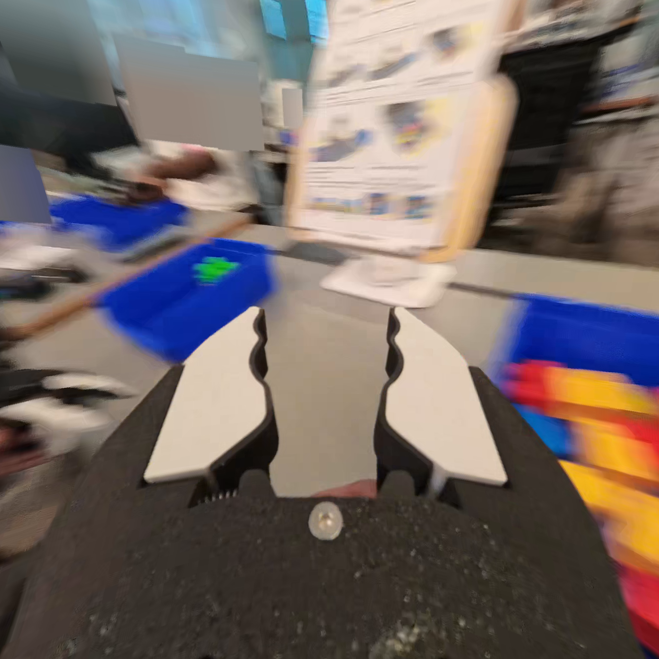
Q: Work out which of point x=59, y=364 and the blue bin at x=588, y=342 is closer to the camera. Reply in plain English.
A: Weighing point x=59, y=364 against the blue bin at x=588, y=342 for camera distance, the nearer is the blue bin at x=588, y=342.
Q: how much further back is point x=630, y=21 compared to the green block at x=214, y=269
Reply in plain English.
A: From the viewpoint, point x=630, y=21 is farther than the green block at x=214, y=269 by approximately 54.4 centimeters.
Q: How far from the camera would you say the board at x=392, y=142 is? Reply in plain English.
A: The distance from the camera to the board at x=392, y=142 is 42.0 centimeters.
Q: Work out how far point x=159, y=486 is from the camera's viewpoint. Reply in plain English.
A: Point x=159, y=486 appears at a camera distance of 5.8 centimeters.
